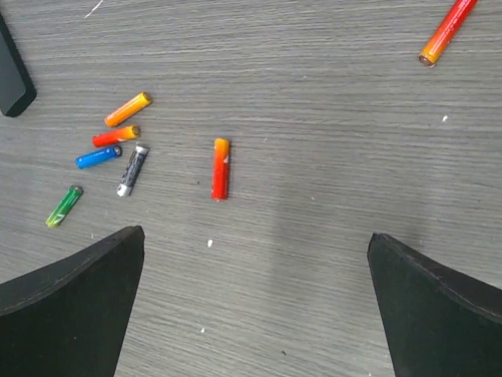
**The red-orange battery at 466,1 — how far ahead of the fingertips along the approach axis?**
Still 5.5 in.

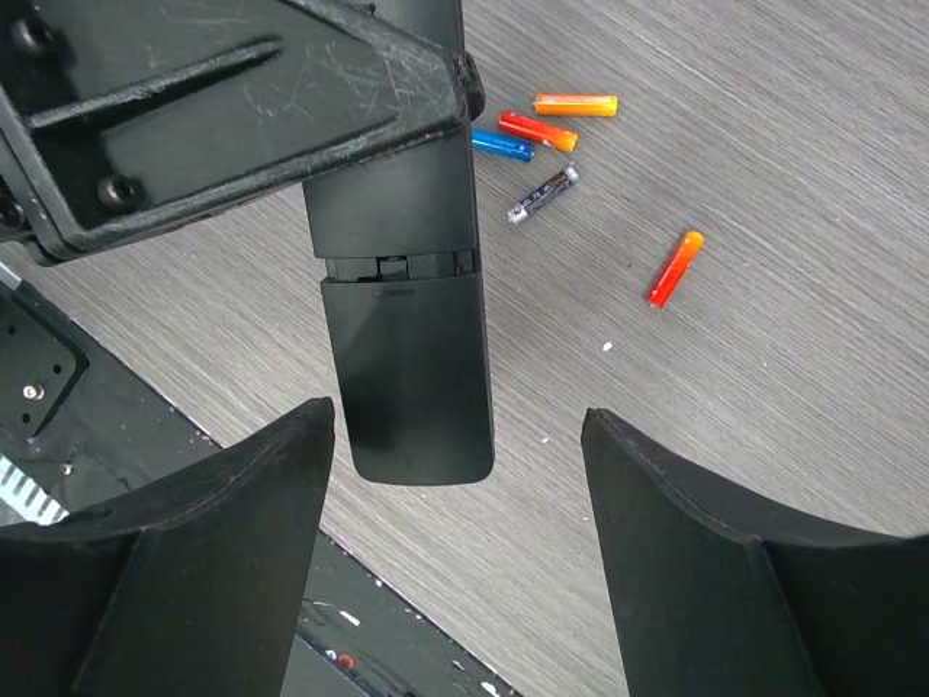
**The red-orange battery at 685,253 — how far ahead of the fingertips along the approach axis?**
Still 5.6 in.

